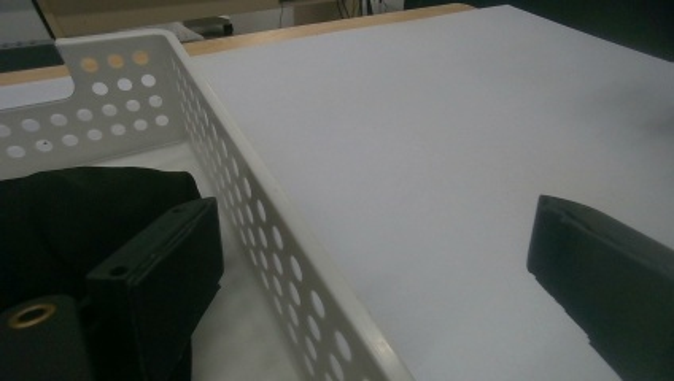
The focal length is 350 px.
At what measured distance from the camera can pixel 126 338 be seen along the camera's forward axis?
59 mm

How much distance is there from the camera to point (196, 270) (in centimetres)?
8.1

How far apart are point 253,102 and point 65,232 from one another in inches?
9.19

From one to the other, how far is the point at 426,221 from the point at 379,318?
0.257 feet

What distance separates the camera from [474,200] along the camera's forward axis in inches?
9.74

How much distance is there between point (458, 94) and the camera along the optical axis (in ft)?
1.193

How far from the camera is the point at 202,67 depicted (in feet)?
1.228

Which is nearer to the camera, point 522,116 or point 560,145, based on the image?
point 560,145

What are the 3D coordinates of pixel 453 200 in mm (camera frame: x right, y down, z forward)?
(83, 7, 246)

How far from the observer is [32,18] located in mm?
1035

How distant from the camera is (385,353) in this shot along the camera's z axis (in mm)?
84

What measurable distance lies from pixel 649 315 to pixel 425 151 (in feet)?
0.762

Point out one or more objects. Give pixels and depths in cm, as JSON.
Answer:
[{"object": "black cloth", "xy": [72, 215], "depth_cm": 12.1}, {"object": "basket wall", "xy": [263, 230], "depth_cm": 14.3}]

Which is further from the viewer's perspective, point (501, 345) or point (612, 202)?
point (612, 202)

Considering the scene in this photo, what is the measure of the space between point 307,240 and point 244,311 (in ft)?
0.298

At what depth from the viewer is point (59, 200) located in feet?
0.401

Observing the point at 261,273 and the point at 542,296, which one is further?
the point at 542,296

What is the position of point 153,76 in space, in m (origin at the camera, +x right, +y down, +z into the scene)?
(-0.129, -0.080, 0.240)
